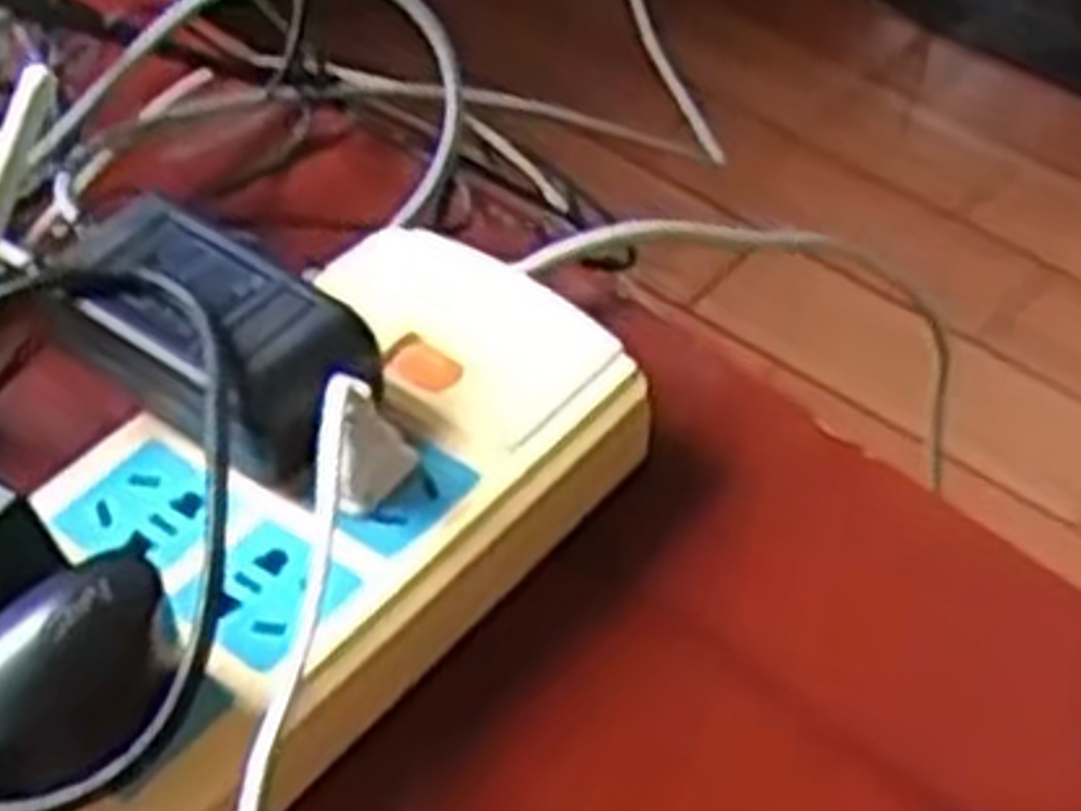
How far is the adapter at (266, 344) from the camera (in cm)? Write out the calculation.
Edges: (60, 257), (318, 423)
Physical size: about 8.0 cm
Size in pixels = sqrt((318 - 60)^2 + (423 - 257)^2) = 307 px
Focal length: about 1760 px
Depth = focal length * physical size / size in pixels = 1760 * 8.0 / 307 = 45.9 cm
